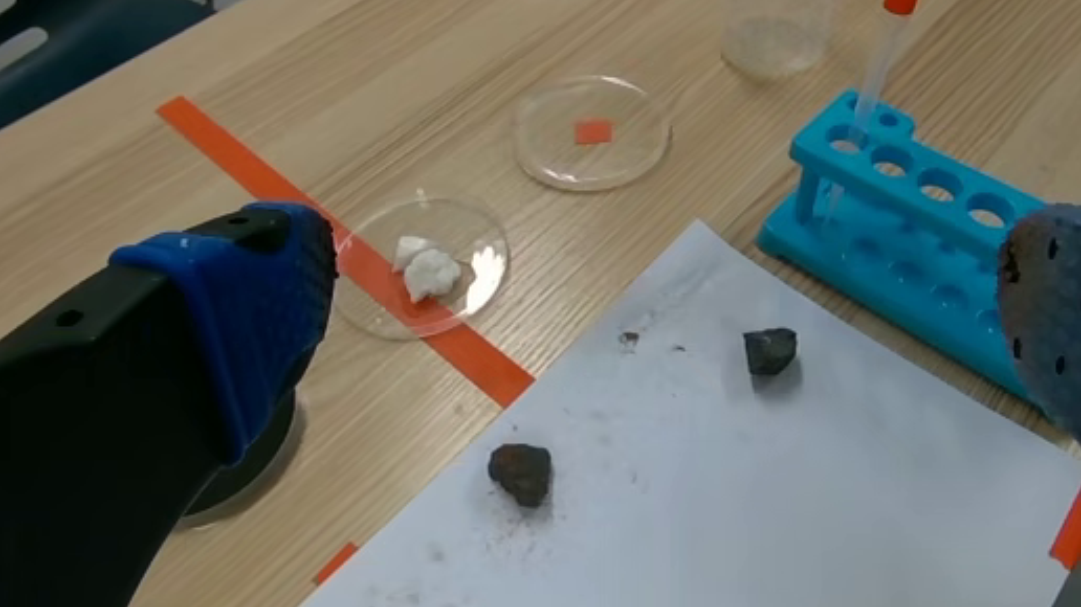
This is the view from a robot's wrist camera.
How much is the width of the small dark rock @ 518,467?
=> About 0.9 inches
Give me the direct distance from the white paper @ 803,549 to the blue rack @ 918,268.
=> About 5.7 inches
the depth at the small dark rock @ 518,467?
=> About 12.9 inches
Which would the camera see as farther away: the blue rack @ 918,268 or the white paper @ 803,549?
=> The blue rack
